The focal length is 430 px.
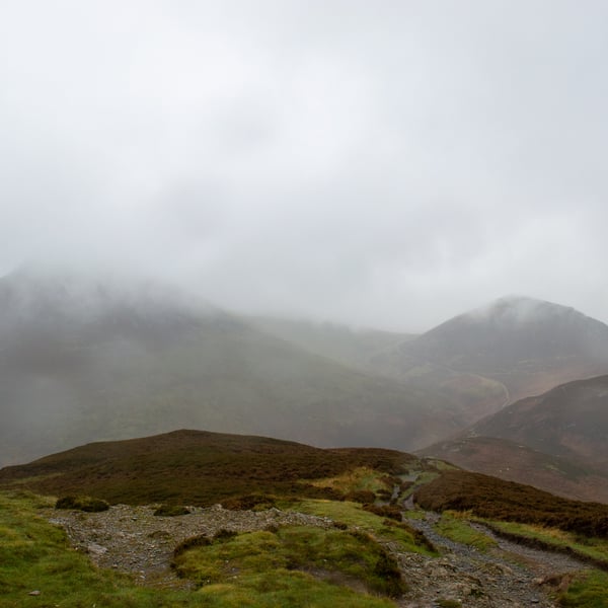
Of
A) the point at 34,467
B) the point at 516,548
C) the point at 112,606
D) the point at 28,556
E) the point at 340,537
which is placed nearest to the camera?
the point at 112,606

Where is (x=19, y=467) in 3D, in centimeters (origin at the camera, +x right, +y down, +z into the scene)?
(-4783, 2754, 7194)

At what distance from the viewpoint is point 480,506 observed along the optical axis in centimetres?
4528

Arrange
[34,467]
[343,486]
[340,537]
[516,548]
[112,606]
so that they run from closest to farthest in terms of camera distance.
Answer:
[112,606] → [340,537] → [516,548] → [343,486] → [34,467]

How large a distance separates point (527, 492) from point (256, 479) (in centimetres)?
3493

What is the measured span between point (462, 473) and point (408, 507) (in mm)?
22417

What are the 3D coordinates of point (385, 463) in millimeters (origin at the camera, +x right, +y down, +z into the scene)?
(14478, 28327, 75875)

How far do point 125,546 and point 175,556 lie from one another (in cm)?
410

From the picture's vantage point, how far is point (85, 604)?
51.2 ft

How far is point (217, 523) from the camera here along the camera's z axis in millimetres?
31156

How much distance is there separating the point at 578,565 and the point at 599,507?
24.6 m

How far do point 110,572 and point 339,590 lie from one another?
1042 cm

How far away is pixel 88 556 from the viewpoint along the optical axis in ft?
71.6

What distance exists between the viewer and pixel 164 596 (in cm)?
1691

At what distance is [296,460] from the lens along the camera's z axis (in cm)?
6769

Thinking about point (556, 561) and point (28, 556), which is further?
point (556, 561)

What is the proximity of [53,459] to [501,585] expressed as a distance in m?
77.0

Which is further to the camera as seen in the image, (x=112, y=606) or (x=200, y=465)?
(x=200, y=465)

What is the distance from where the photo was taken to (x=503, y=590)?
2208cm

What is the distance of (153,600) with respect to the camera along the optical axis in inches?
645

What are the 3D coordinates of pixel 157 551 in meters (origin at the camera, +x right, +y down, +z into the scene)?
(-8.32, 14.07, 24.28)

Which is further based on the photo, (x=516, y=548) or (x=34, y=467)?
(x=34, y=467)

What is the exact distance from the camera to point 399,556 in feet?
82.5
